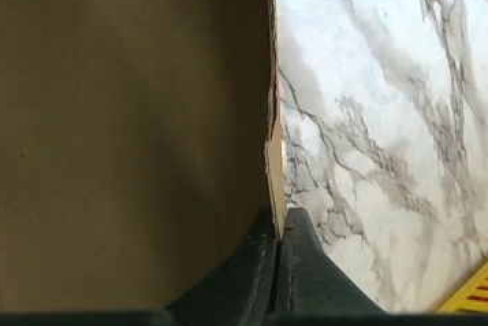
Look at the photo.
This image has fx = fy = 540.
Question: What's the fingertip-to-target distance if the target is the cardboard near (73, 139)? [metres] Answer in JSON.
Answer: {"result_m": 0.071}

